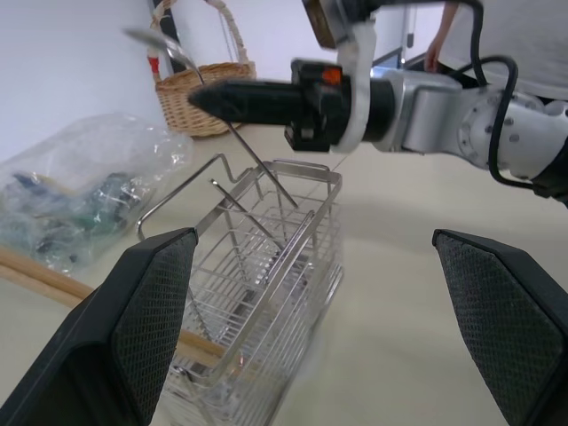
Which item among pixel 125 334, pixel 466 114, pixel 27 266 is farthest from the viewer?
pixel 466 114

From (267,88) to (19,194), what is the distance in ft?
1.425

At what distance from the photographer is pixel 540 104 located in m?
0.244

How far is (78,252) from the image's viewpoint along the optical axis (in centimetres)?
44.5

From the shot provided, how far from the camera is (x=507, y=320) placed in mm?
70

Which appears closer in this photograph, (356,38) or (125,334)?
(125,334)

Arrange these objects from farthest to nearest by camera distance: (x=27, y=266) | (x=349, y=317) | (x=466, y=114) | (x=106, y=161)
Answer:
(x=106, y=161) > (x=349, y=317) > (x=466, y=114) > (x=27, y=266)

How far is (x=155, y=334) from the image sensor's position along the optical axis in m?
0.071

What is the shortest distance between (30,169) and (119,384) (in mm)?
575

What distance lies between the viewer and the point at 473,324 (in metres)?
0.083

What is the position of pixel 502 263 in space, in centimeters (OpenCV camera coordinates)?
(4.5, 1.0, 7.2)

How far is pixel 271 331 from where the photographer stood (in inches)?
9.45

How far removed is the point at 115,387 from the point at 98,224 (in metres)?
0.450

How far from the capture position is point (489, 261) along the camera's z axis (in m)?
0.076

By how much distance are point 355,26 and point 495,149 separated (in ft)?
0.418

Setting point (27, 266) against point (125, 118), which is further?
point (125, 118)

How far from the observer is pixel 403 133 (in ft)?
0.853

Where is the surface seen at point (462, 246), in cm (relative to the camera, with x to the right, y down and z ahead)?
(4.5, 0.7, 8.9)

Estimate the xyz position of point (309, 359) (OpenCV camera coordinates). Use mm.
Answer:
(23, 128, 314)

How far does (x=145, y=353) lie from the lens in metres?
0.067

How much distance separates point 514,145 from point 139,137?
49.9 centimetres

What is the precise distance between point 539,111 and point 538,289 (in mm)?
235

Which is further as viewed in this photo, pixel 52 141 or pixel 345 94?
pixel 52 141
